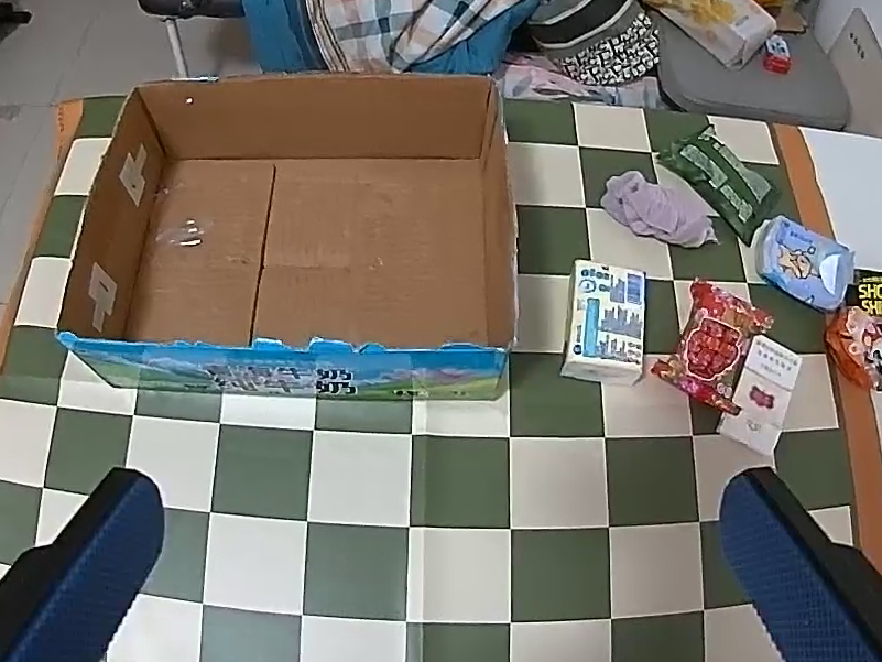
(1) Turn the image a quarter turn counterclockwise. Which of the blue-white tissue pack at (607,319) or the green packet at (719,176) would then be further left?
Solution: the green packet
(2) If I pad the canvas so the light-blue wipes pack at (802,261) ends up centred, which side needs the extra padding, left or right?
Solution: right
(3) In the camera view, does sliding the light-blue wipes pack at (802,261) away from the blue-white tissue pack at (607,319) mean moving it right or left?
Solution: right
